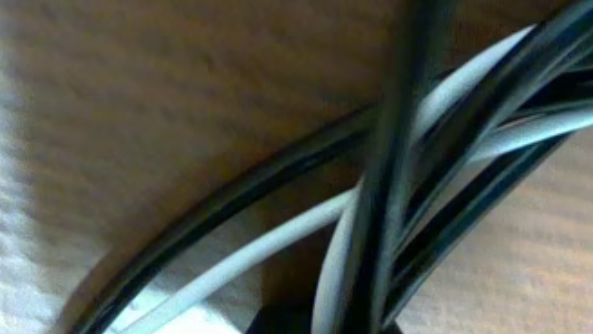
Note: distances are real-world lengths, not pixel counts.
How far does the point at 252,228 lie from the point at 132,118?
0.080ft

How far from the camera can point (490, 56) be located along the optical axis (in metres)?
0.08

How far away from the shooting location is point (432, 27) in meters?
0.08

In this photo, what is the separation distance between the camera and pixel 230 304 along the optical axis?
96 mm

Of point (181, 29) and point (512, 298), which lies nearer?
point (181, 29)

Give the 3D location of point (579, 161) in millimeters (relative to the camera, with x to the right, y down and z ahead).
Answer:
(45, -1, 92)

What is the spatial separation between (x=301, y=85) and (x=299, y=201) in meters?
0.02

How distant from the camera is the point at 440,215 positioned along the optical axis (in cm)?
8.7

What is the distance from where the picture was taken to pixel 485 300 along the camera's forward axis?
10.2cm

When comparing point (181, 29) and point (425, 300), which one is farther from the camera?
point (425, 300)

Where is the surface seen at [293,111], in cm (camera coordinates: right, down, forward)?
(0.0, -0.8, 8.4)

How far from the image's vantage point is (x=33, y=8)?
7.4cm

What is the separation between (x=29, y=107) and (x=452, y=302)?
73mm

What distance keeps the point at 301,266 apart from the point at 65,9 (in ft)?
0.17

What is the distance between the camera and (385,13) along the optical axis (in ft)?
0.26

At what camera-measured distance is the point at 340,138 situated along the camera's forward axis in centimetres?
8.4

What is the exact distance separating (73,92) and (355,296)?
1.86 inches

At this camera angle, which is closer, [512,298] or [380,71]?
[380,71]

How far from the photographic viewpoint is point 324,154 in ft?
0.28

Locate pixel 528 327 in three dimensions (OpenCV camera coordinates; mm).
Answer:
(42, 29, 105)
